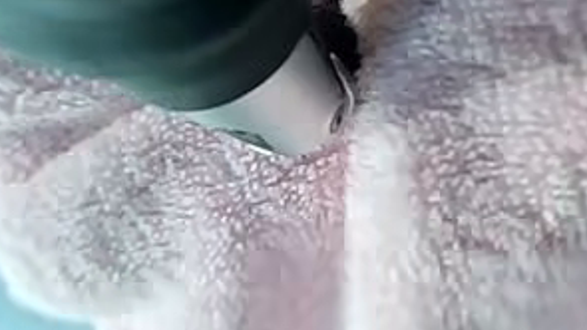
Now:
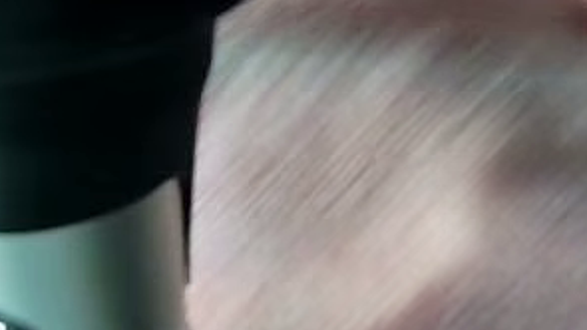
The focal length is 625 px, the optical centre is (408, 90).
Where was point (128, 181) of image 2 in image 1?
on the gripper
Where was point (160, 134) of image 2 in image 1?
on the gripper
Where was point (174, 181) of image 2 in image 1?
on the gripper
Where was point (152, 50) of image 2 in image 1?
on the gripper
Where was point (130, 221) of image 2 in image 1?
on the gripper
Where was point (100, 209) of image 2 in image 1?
on the gripper
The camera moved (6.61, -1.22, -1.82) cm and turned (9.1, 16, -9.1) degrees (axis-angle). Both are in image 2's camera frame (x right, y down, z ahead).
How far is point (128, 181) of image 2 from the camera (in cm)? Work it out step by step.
In image 1: it moves with the camera, so can't triangulate
Depth ≈ 6.6 cm
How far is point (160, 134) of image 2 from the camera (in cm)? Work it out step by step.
In image 1: it moves with the camera, so can't triangulate
Depth ≈ 6.7 cm
